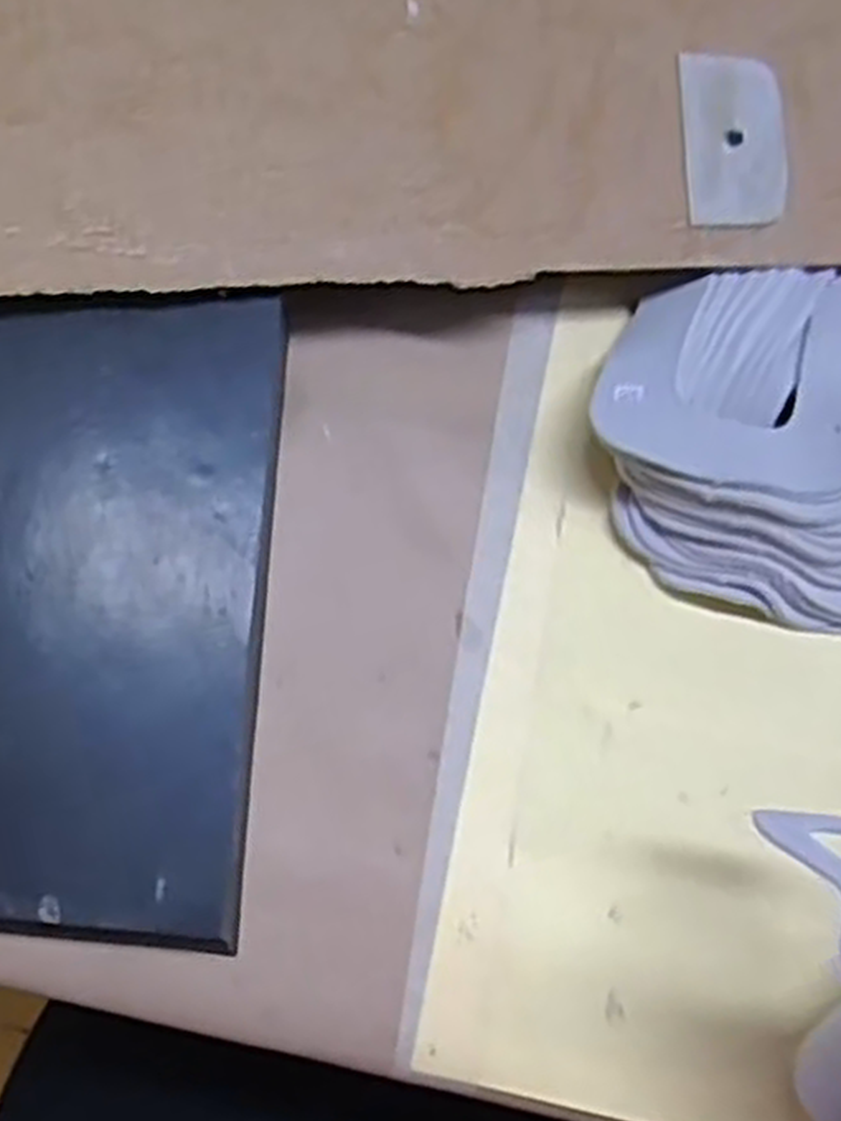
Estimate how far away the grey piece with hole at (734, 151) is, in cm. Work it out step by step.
Opposite edges: (729, 55), (740, 227)
Real size ≈ 4.9 cm
Apparent size = √((740 - 729)² + (227 - 55)²) = 172 px
Focal length ≈ 1120 px
Depth = focal length · real size / apparent size = 1120 · 4.9 / 172 = 31.9 cm
